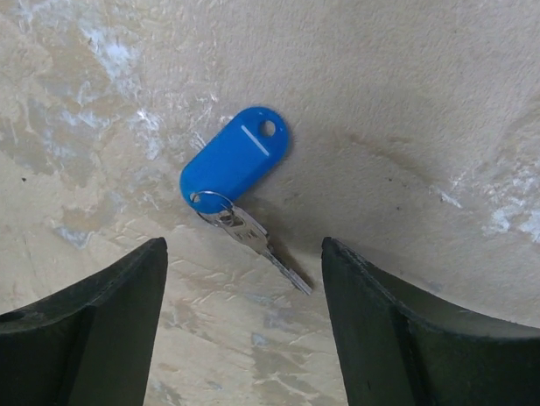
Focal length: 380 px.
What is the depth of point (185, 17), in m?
0.13
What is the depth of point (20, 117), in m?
0.17
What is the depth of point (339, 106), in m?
0.13
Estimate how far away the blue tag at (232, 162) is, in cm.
14.8
